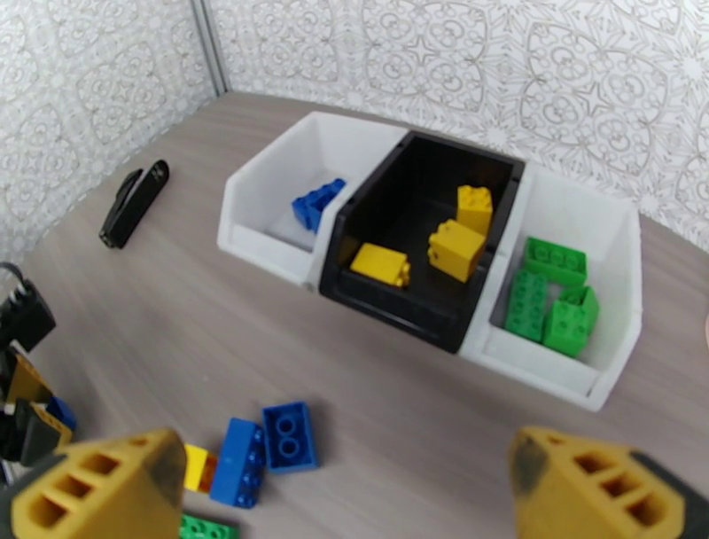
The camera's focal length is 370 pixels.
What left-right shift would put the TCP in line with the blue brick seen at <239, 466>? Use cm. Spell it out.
eight centimetres left
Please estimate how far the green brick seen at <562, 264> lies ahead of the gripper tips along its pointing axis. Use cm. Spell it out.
twenty-one centimetres
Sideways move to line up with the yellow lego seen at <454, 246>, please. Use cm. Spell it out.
eight centimetres right
